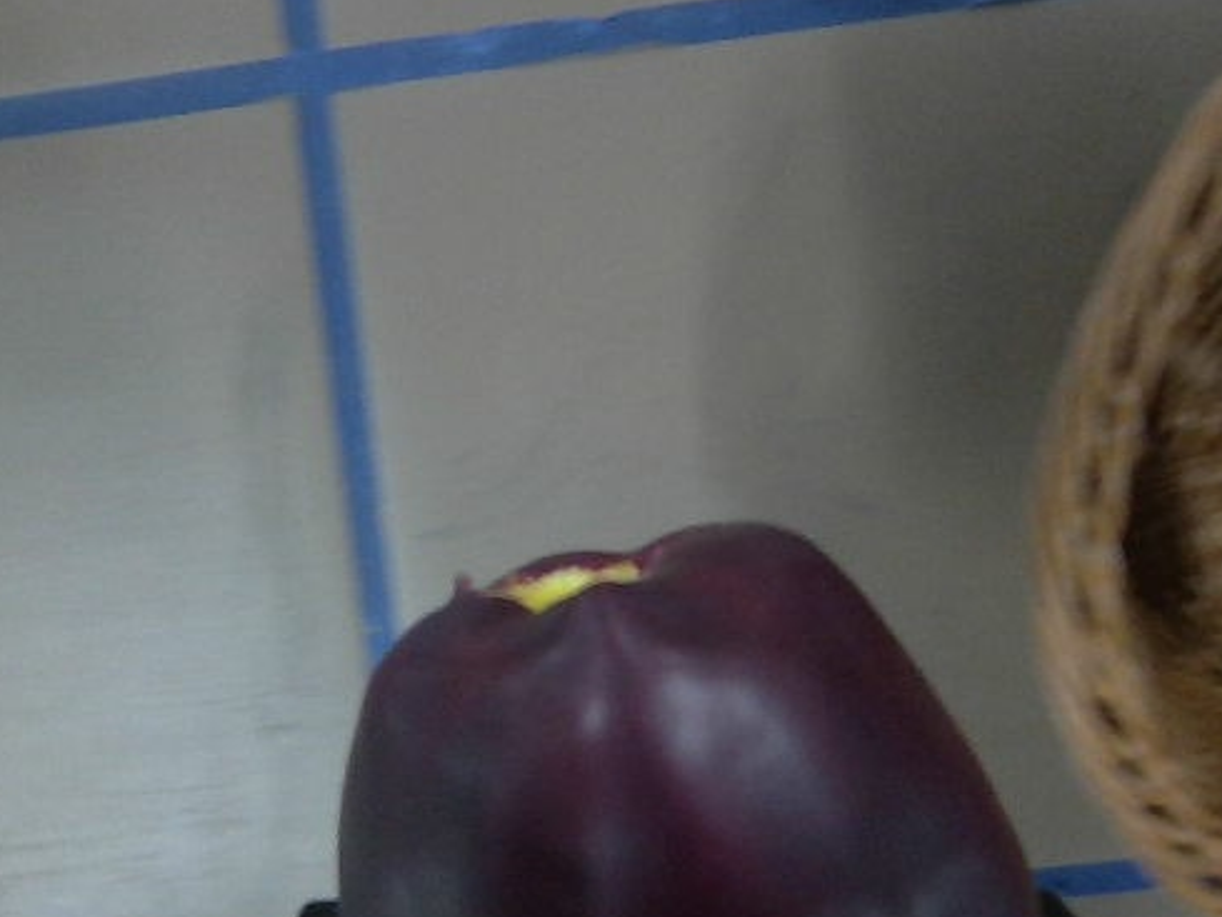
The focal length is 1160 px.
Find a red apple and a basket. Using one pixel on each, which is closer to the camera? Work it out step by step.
Red apple: pixel (678, 853), depth ≈ 13.0 cm
Basket: pixel (1208, 515), depth ≈ 28.8 cm
Comparison: 13.0 < 28.8
Closer: red apple
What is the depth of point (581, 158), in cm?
28.6
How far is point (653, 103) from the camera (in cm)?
28.2
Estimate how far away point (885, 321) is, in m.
0.292
